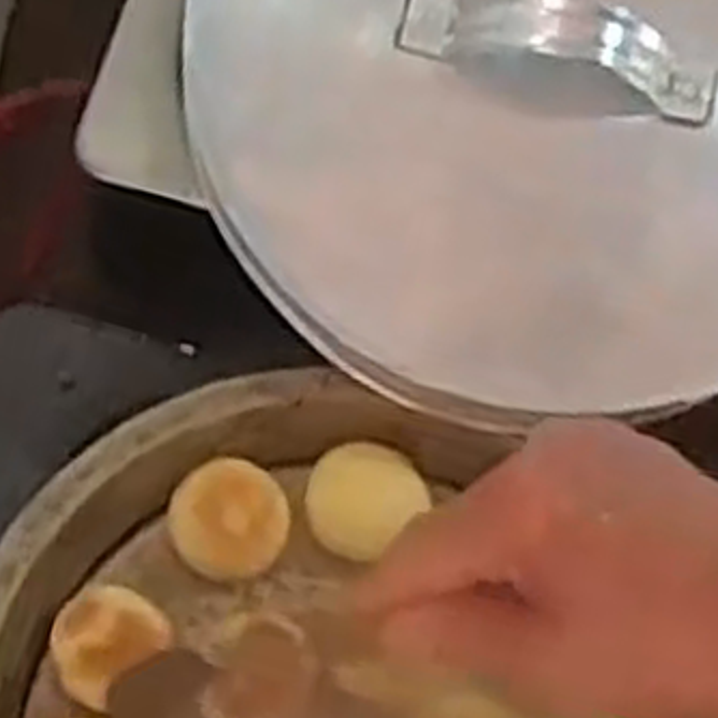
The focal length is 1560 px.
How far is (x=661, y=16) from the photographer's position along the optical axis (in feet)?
1.887

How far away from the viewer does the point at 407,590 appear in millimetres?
423

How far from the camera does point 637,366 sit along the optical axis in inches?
20.76

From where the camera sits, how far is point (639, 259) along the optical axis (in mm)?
542

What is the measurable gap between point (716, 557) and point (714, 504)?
0.017 metres

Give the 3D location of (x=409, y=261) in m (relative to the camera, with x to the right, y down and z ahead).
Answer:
(0.016, -0.032, 0.527)

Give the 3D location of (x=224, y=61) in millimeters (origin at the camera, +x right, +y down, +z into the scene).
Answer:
(-46, -101, 538)

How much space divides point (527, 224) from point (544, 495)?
171mm

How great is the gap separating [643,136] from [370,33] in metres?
0.100

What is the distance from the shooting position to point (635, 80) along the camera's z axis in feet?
1.783

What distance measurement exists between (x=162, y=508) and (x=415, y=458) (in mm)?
92

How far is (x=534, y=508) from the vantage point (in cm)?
38.7

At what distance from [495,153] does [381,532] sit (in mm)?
135

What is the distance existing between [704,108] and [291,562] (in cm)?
21.0

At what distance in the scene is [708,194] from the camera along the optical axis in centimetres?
55.6

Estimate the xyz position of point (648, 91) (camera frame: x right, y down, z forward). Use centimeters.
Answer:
(9.6, -8.9, 54.7)

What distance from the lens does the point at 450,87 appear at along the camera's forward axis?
0.550 meters

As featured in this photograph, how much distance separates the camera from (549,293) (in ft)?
1.744
